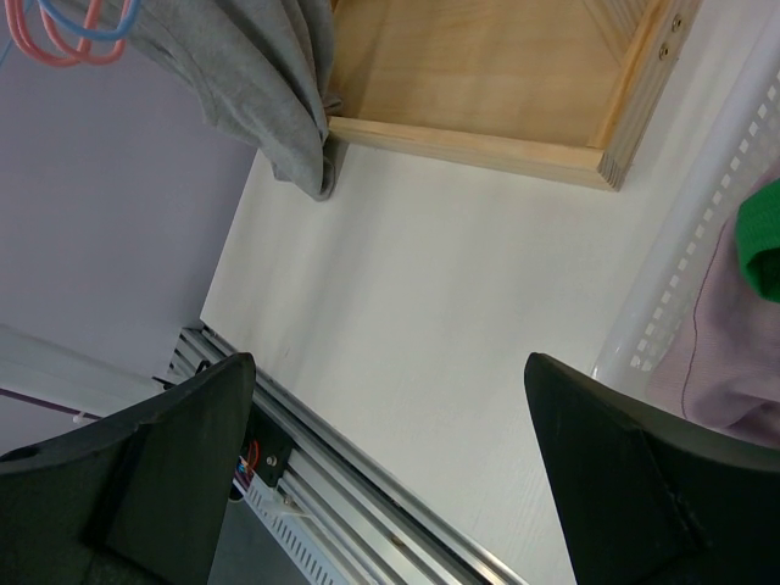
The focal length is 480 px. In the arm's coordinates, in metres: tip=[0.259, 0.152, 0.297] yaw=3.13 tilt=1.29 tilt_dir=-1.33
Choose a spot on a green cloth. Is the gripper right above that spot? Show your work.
Green cloth: at (757, 230)
Going straight down, the gripper lands at: (644, 414)
Gap right in the image ≈ 0.094 m
Gap up in the image ≈ 0.078 m
Image right, in the arm's axes = (cos(yaw), sin(yaw)) = (cos(3.13), sin(3.13)) = (-1.000, 0.012)
Image up, in the arm's axes = (-sin(yaw), cos(yaw)) = (-0.012, -1.000)
Move = gap right · image right + gap up · image up = 0.094 · (-1.000, 0.012) + 0.078 · (-0.012, -1.000) = (-0.095, -0.077) m
Target = tip + move = (0.259, 0.152) + (-0.095, -0.077) = (0.164, 0.075) m
Distance to move = √((-0.095)² + (-0.077)²) = 0.122 m
Lined up (within 0.02 m)? 0.122 ≥ 0.02, so no
